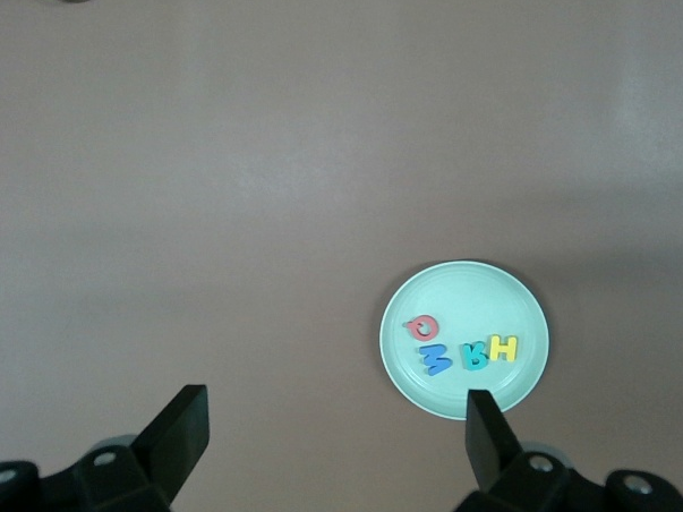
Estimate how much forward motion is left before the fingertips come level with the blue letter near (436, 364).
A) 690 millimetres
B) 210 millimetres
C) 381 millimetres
C)
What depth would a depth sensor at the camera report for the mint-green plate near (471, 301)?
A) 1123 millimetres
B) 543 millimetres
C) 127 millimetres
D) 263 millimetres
B)
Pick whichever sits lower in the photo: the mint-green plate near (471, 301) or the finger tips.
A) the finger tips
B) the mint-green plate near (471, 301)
A)
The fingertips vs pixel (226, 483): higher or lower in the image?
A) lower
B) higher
B)
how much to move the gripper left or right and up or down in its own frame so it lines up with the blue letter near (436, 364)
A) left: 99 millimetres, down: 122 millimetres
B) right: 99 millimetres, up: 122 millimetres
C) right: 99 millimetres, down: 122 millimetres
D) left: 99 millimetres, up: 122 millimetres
C)
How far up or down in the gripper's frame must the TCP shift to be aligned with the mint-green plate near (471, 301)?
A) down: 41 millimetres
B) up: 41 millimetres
A)
